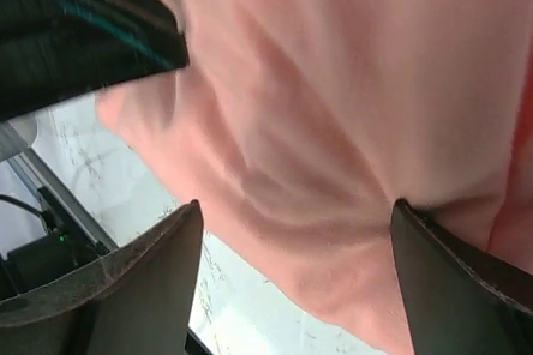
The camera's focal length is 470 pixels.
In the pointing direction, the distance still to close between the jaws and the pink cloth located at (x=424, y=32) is 17 millimeters.
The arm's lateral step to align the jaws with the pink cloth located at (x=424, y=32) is 32 millimeters right.
